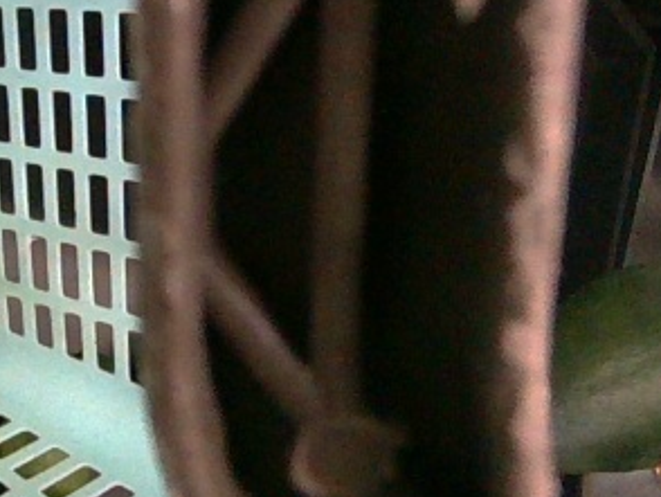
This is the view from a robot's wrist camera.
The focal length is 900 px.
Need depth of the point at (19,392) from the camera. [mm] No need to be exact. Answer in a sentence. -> Along the camera's viewing axis, the point at (19,392) is 332 millimetres out.
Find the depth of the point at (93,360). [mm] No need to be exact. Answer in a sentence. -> From the lens, the point at (93,360) is about 314 millimetres away.
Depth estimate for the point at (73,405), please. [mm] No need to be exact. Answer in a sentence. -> From where the picture was taken, the point at (73,405) is about 322 millimetres away.
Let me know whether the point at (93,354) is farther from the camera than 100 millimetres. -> Yep
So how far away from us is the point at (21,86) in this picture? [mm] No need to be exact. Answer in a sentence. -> From the viewpoint of this photo, the point at (21,86) is 287 millimetres away.
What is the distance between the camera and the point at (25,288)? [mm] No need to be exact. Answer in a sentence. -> By my estimate, the point at (25,288) is 317 millimetres from the camera.
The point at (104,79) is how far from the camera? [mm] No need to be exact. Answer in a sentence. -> Looking through the camera, the point at (104,79) is about 269 millimetres away.
